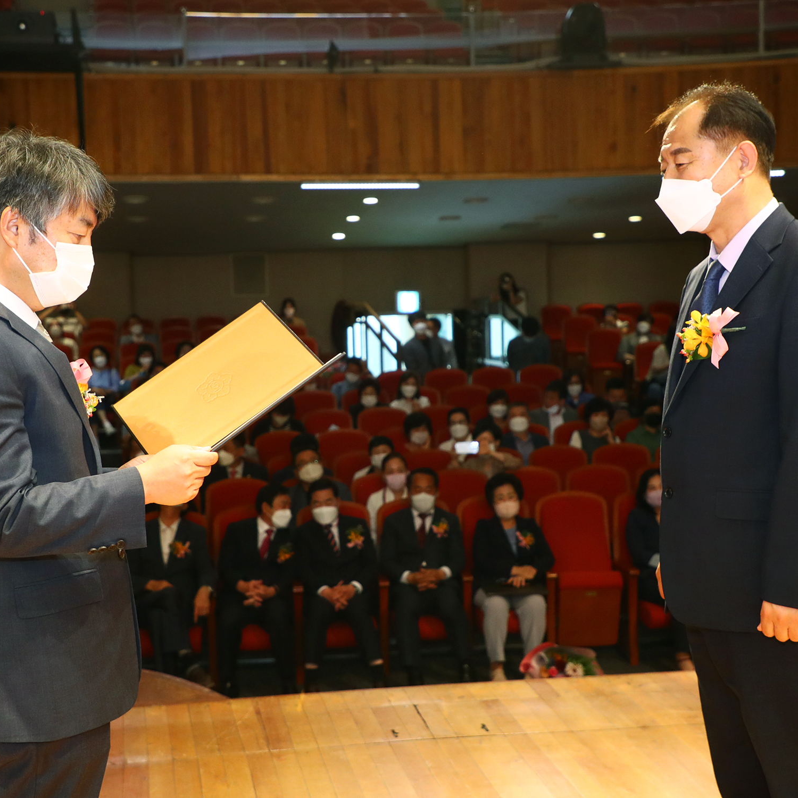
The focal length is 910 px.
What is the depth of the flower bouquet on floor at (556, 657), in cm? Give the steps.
Edge pixels: (519, 667), (599, 665)
Physical span ≈ 36.2 cm
Span in pixels = √((599 - 519)² + (667 - 665)²) = 80 px
Depth = focal length · physical span / span in pixels = 910 · 36.2 / 80 = 411.8 cm
